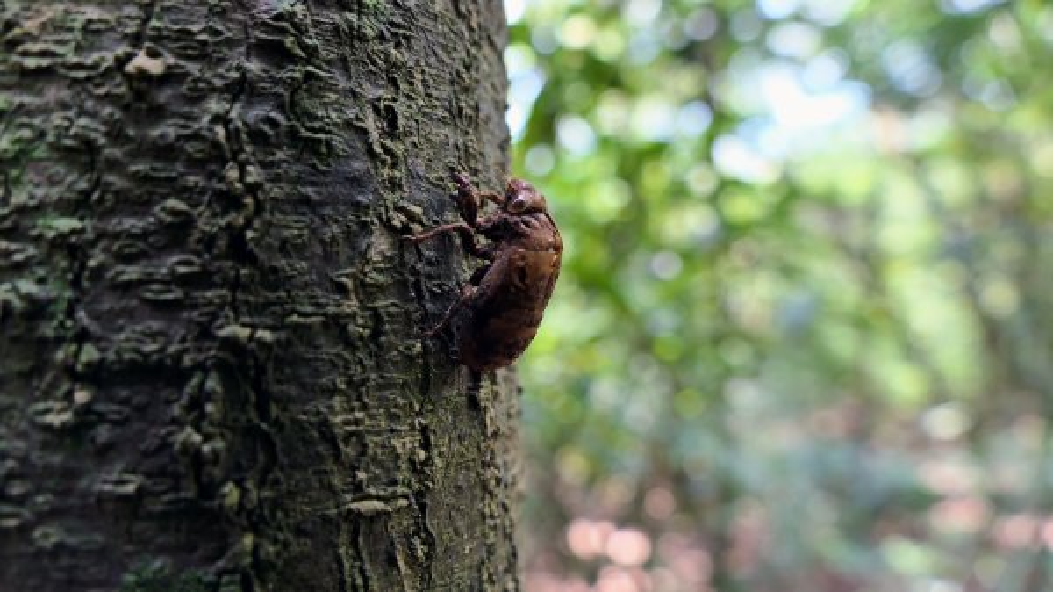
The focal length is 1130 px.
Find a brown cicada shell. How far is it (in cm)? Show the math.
Location: (502, 274)
Opposite edges: (490, 369), (513, 180)
Span in pixels = sqrt((513 - 490)^2 + (369 - 180)^2) = 190 px
True span ≈ 2.9 cm
Distance from the camera = focal length * true span / span in pixels = 1130 * 2.9 / 190 = 17.2 cm
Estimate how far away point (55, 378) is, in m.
0.123
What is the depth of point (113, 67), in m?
0.127
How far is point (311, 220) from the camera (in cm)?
13.4
